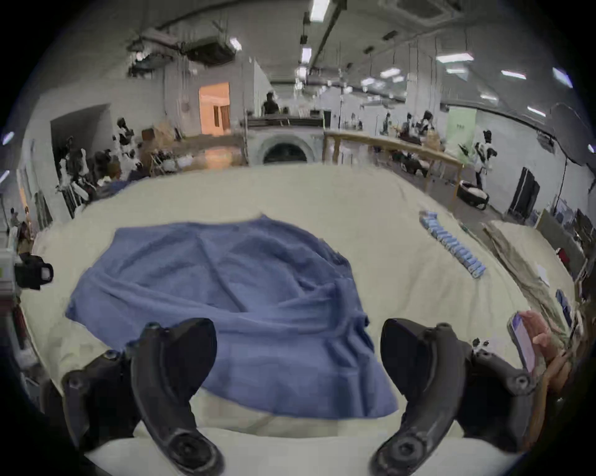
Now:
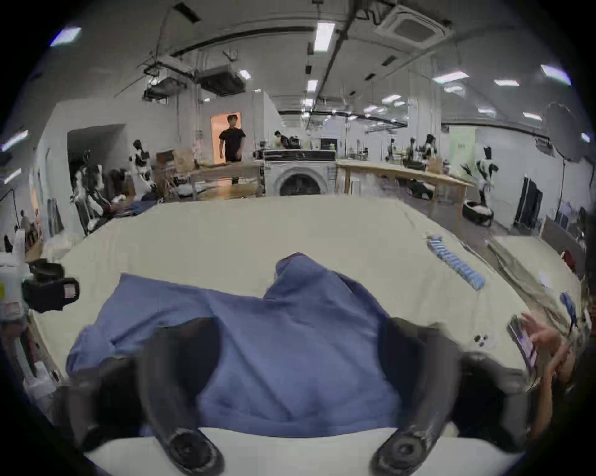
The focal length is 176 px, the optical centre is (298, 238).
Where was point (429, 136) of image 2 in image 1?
[427, 113]
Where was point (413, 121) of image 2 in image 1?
[411, 97]
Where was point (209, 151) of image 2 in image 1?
[196, 123]
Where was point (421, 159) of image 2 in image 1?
[417, 135]
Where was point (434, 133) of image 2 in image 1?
[433, 111]
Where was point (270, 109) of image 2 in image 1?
[262, 79]
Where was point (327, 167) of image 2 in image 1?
[314, 135]
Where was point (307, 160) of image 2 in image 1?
[292, 128]
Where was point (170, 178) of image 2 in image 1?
[156, 155]
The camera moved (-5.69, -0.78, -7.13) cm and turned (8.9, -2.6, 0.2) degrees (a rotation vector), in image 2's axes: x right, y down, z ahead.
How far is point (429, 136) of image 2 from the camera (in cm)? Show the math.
Same point in image 1: (427, 113)
Lens distortion: too large to triangulate
Depth by eye: about 283.5 cm
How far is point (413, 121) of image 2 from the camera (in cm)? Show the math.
Same point in image 1: (411, 97)
Lens distortion: too large to triangulate
Depth by eye: about 441.1 cm
